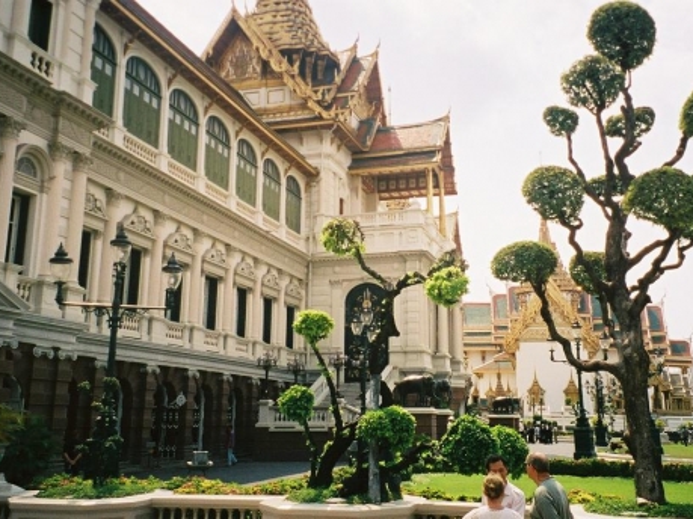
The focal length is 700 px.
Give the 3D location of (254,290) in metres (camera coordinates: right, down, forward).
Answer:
(-3.64, 1.23, 27.80)

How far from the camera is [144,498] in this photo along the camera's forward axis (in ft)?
28.7

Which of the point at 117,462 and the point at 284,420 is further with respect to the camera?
the point at 284,420

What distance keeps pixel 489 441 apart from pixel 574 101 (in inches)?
278

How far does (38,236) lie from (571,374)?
153 ft

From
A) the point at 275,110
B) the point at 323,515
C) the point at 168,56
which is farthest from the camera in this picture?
the point at 275,110

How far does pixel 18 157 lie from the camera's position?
621 inches

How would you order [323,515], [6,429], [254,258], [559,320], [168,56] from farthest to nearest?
[559,320] > [254,258] > [168,56] > [6,429] > [323,515]

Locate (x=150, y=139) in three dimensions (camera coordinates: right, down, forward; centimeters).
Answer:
(-606, -371, 2182)

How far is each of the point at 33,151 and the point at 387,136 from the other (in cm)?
2500

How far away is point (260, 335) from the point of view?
28.0 meters

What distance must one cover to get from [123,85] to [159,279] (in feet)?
19.2

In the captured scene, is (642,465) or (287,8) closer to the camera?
(642,465)

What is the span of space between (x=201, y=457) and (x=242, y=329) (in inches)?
614

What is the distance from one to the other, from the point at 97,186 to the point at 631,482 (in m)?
16.0

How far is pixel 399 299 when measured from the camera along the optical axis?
31993 millimetres

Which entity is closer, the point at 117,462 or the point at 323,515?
the point at 323,515

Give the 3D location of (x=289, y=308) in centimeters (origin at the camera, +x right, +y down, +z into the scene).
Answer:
(-255, 219, 3124)

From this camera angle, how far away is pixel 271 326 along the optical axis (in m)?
29.5

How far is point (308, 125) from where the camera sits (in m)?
32.9

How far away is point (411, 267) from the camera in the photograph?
31754 mm

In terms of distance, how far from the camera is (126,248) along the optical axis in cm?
1108

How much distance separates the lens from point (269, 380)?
1095 inches
